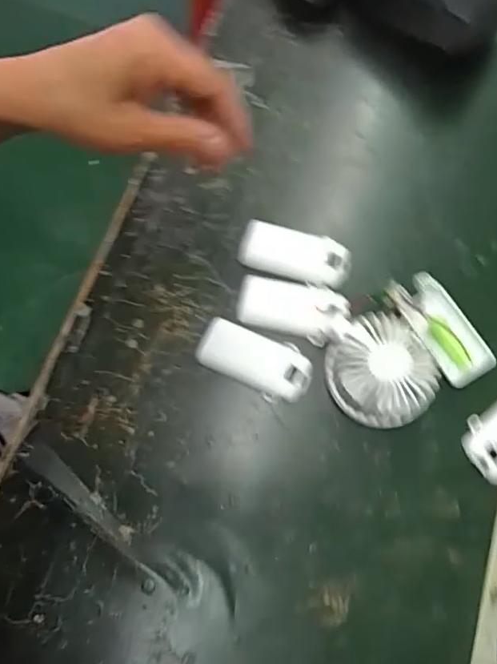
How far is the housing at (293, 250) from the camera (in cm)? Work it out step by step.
Endpoints: (240, 242), (349, 268)
True span ≈ 10.3 cm
Span in the image = sqrt((349 - 240)^2 + (268 - 242)^2) = 112 px
Focal length ≈ 470 px
Distance from the camera = focal length * true span / span in the image = 470 * 10.3 / 112 = 43.2 cm
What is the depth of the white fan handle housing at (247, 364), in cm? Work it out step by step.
Endpoints: (202, 335), (309, 385)
True span ≈ 9.9 cm
Span in the image = sqrt((309 - 202)^2 + (385 - 335)^2) = 118 px
Distance from the camera = focal length * true span / span in the image = 470 * 9.9 / 118 = 39.4 cm
